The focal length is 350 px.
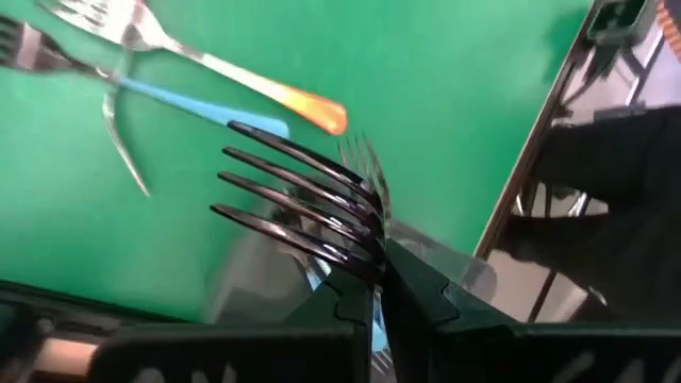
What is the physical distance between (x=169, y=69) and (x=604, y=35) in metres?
0.418

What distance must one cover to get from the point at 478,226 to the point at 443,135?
10.7cm

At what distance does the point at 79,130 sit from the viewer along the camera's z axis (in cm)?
20.2

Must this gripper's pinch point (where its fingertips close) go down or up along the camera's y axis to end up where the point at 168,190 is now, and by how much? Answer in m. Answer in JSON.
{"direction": "up", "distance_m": 0.022}

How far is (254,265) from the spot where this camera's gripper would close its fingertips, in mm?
172

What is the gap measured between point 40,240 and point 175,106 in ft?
0.368

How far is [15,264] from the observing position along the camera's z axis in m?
0.200

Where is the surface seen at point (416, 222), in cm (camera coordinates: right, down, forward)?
(6.8, 2.7, 32.6)

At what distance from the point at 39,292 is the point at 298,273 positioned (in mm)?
163

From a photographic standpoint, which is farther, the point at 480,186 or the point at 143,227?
the point at 480,186

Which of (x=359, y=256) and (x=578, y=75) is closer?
(x=359, y=256)

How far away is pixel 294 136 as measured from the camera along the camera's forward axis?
259mm

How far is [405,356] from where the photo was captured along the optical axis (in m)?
0.075

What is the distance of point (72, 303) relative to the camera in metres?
0.210

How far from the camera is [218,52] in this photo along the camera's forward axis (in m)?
0.230

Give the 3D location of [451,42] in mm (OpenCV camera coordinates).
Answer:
(96, -136, 306)

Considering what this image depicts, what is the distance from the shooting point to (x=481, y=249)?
368 mm

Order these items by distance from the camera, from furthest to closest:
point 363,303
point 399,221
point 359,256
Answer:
point 399,221, point 359,256, point 363,303

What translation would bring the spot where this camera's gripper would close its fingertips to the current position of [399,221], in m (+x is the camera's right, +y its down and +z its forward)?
(0.041, 0.006, 0.207)

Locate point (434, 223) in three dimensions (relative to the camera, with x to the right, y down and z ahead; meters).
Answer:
(0.088, 0.028, 0.336)

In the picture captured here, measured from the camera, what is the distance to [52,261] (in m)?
0.207

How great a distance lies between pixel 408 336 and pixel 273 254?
0.666ft

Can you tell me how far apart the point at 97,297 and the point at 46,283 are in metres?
0.028

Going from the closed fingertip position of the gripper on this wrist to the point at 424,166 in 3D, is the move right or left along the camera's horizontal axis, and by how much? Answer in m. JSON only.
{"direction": "right", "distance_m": 0.064}

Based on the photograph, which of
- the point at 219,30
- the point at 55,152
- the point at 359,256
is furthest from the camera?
the point at 219,30

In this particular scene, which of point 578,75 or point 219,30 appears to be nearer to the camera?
point 219,30

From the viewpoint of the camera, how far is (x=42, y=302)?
202mm
